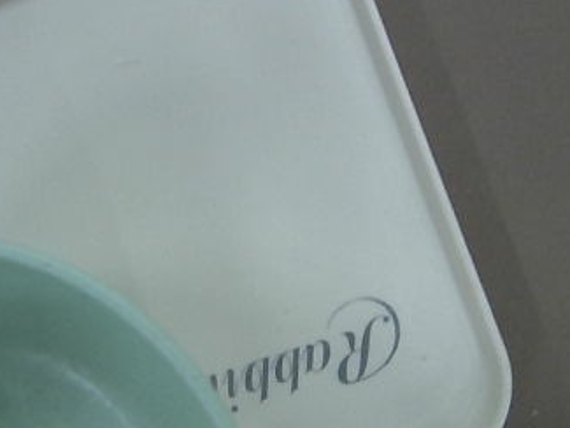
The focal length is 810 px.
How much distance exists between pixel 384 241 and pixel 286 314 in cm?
4.3

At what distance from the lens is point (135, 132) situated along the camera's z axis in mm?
295

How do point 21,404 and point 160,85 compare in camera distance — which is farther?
point 160,85

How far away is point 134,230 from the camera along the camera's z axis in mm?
296

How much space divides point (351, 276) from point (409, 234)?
0.025m

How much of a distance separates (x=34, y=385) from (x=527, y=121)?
184mm

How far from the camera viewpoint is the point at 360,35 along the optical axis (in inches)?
11.35

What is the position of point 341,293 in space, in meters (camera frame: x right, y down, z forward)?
(0.019, 0.028, 0.293)

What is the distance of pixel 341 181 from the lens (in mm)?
291

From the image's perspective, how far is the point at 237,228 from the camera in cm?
29.4

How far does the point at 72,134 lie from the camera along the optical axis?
296 mm

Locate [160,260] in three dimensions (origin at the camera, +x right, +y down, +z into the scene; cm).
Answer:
(-4.6, 1.7, 29.6)

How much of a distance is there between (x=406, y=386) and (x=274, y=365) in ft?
0.151

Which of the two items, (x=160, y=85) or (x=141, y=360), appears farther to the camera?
(x=160, y=85)

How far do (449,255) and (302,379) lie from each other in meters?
0.068

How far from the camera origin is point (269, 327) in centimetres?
29.5

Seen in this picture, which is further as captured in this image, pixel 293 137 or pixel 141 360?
pixel 293 137

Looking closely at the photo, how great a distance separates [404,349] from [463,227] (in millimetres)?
48

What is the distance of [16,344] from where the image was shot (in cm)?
21.3

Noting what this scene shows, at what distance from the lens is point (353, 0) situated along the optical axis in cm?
28.6

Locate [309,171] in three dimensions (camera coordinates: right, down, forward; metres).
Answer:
(0.009, -0.015, 0.292)
